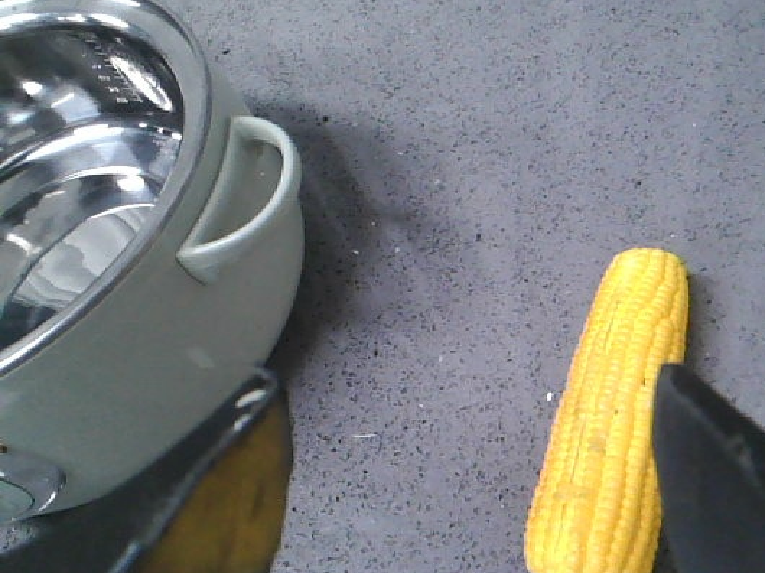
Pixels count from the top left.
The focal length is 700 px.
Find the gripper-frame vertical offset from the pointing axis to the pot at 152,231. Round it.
down: 3cm
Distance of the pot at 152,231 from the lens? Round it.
about 27cm
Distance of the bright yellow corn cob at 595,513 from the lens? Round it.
about 28cm
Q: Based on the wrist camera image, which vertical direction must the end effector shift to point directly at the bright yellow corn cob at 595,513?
down
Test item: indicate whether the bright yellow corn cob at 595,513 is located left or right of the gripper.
right
